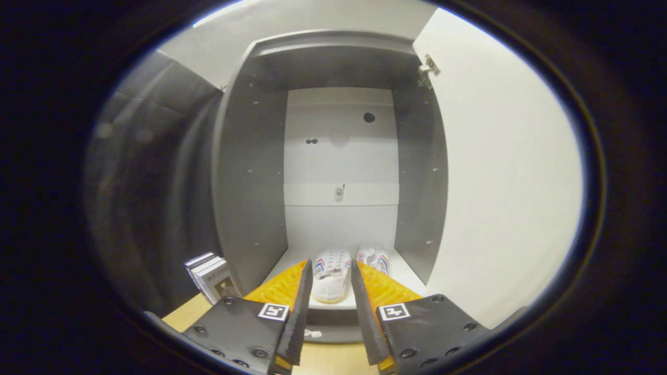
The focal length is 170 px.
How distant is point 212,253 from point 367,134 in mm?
719

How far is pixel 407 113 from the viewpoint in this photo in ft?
1.116

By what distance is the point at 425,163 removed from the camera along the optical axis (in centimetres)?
28.8

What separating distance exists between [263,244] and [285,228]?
0.139 m

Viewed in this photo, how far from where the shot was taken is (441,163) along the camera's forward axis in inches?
9.13

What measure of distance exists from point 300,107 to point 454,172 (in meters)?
0.460

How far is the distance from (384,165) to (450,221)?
0.285m

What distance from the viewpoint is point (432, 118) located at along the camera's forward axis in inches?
9.15

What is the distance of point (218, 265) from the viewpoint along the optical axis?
1.391ft

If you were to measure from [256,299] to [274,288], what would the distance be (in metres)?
0.018

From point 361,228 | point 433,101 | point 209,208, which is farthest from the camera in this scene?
point 209,208

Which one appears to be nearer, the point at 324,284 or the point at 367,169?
the point at 324,284

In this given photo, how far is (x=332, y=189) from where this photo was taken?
0.466 m

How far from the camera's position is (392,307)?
6.6 centimetres

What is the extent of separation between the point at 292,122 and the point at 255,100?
18.5 cm

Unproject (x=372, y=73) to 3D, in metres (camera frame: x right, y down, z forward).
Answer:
(0.092, -0.369, 0.338)

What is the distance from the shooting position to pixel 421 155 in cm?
30.2

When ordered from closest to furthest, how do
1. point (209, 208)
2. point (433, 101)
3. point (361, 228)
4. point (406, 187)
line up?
point (433, 101), point (406, 187), point (361, 228), point (209, 208)

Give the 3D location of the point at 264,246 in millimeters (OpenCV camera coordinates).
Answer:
(-164, 132, 338)

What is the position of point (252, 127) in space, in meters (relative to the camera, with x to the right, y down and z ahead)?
(-0.170, -0.153, 0.285)

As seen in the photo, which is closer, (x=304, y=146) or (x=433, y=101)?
(x=433, y=101)

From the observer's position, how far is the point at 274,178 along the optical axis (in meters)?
0.409

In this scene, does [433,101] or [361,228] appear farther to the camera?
[361,228]
